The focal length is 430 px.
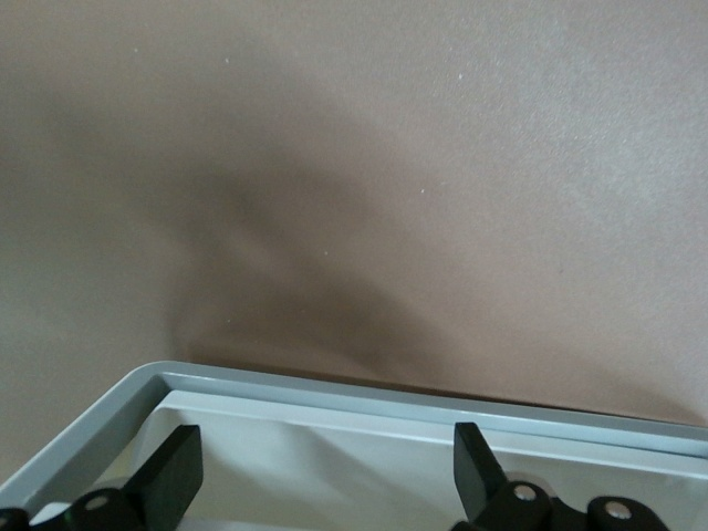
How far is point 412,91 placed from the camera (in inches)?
6.50

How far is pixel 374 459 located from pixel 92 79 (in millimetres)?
200

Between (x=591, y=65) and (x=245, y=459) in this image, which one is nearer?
(x=591, y=65)

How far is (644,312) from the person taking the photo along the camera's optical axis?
0.594 ft

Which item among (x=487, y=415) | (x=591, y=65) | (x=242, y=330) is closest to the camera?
(x=591, y=65)

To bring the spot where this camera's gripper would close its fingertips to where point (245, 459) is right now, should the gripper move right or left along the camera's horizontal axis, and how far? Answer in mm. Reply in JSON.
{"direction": "left", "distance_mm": 40}

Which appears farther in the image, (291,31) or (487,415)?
(487,415)

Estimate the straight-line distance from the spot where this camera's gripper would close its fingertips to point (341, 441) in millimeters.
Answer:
22

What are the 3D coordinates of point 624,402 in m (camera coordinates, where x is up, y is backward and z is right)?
(-0.061, -0.195, 0.123)

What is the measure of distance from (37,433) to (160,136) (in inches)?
7.54

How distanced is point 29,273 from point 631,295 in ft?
0.92

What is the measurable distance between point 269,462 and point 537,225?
15.5 centimetres

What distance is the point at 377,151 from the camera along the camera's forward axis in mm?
173

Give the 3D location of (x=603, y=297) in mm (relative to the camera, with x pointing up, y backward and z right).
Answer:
(-11, -181, 105)

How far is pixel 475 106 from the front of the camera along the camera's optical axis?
164 millimetres

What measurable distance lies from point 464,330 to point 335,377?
6.6 cm

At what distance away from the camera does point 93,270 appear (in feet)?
0.68

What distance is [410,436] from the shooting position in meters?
0.18

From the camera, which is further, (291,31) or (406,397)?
(406,397)

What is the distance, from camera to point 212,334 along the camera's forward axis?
8.25 inches

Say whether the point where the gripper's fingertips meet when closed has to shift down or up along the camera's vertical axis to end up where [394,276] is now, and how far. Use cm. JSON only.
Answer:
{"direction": "up", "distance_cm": 6.0}

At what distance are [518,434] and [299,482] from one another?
0.10 m

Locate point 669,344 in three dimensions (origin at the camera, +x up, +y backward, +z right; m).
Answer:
(-0.032, -0.184, 0.135)

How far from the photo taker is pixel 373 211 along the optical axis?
181mm

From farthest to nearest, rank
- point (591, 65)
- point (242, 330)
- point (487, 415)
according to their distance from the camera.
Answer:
point (242, 330)
point (487, 415)
point (591, 65)

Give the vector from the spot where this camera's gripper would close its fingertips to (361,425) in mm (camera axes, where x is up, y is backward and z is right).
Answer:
(-4, -20, 12)

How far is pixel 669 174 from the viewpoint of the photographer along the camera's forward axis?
0.536 ft
